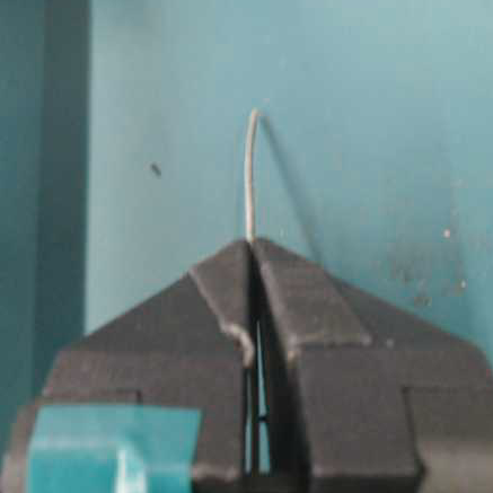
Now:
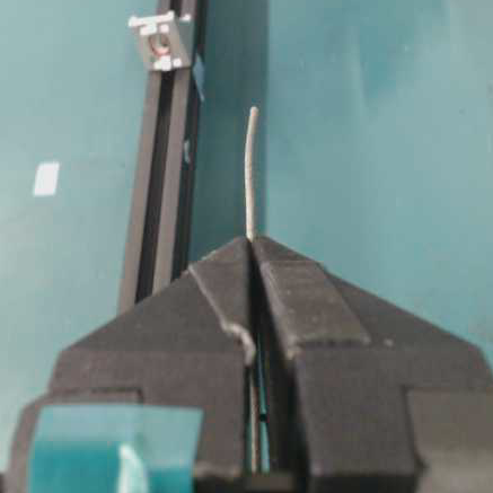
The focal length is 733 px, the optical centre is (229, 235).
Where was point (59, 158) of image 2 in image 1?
out of view
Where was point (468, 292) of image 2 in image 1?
[379, 206]
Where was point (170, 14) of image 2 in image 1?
out of view
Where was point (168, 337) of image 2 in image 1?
on the gripper
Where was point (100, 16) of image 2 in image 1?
out of view
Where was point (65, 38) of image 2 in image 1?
out of view
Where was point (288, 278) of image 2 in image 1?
on the gripper
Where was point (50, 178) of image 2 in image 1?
out of view
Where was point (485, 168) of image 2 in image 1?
[410, 10]
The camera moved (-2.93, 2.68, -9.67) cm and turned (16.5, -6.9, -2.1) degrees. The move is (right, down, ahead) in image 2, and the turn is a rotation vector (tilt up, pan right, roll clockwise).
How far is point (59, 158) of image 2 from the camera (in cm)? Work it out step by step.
Same point in image 1: out of view, so can't triangulate
Depth ≈ 35.4 cm
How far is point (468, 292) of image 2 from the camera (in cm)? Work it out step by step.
Same point in image 1: (379, 206)
Lens distortion: small
Corrected for the turn = (379, 206) rotated by (-16.5, 6.9, 2.1) degrees = (478, 432)
Shift in y = 432 - 292 = 140 px
Pixels from centre = 432 - 235 = 197 px
Depth = (focal length * move down - pixels from centre * move ahead) / shift = (733 * 2.68 - 197 * (-9.67)) / 140 = (1964.44 - (-1904.99)) / 140 = 3869.43 / 140 = 27.6 cm
